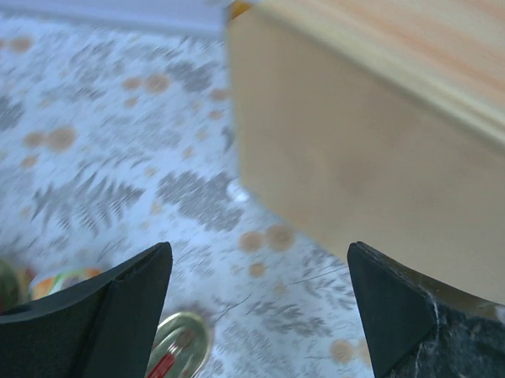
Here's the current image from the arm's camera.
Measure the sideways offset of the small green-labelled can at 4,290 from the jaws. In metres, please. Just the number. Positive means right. -0.300
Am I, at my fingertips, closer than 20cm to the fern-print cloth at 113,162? nope
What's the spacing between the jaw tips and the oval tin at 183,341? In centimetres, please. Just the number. 26.5
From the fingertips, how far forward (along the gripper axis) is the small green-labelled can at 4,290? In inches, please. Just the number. 3.4
